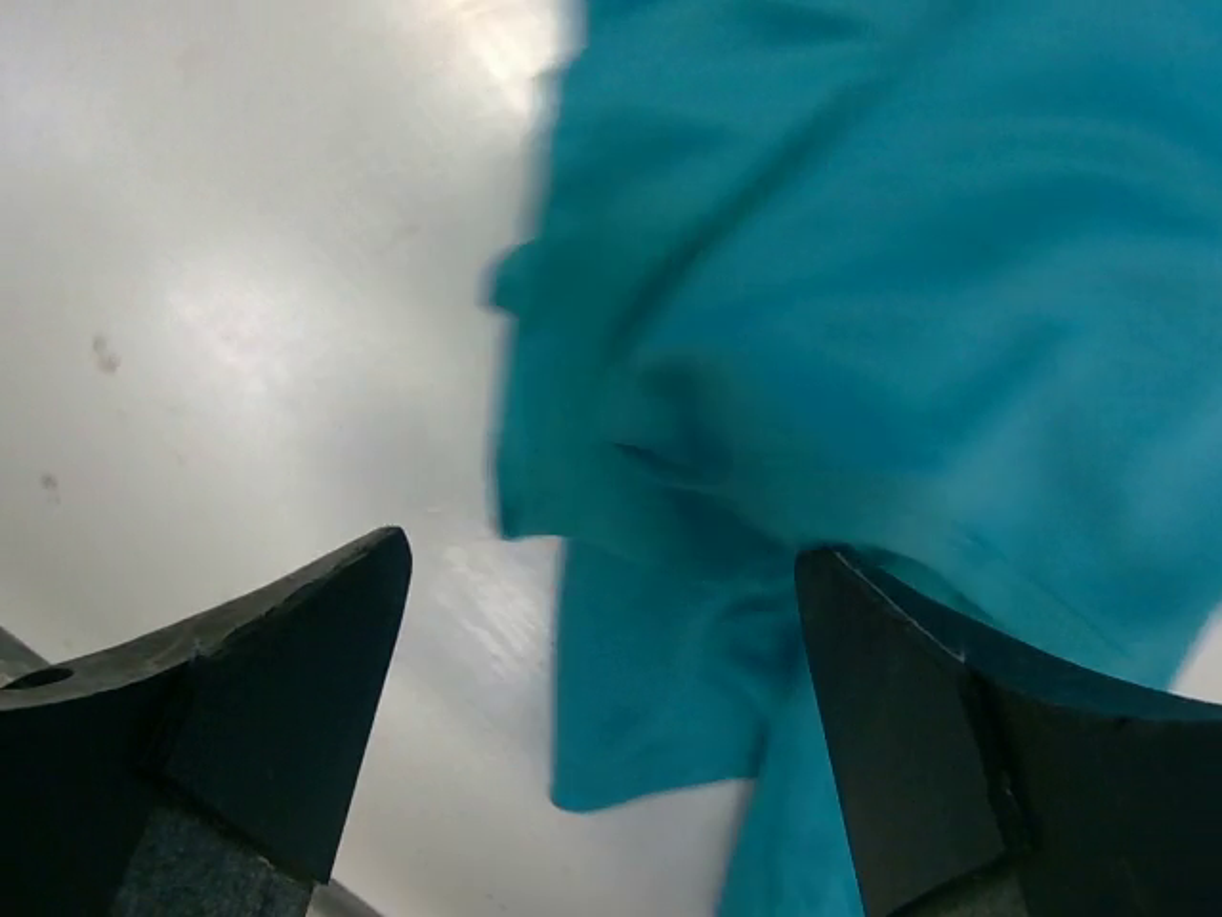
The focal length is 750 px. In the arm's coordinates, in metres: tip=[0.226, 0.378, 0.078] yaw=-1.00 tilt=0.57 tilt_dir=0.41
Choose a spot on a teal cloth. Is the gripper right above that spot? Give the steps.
Teal cloth: at (863, 277)
Where the gripper would land: (588, 466)
Offset right in the image ~ 0.065 m
Offset up in the image ~ 0.048 m
Image right, in the arm's axes = (cos(yaw), sin(yaw)) = (cos(-1.00), sin(-1.00)) = (0.540, -0.841)
Image up, in the arm's axes = (-sin(yaw), cos(yaw)) = (0.841, 0.540)
Move = offset right * image right + offset up * image up = 0.065 * (0.540, -0.841) + 0.048 * (0.841, 0.540) = (0.075, -0.029) m
Goal = tip + move = (0.226, 0.378) + (0.075, -0.029) = (0.301, 0.349) m
Length of the move = sqrt(0.075**2 + (-0.029)**2) = 0.080 m
Lined up (within 0.02 m)? 0.080 >= 0.02, so no
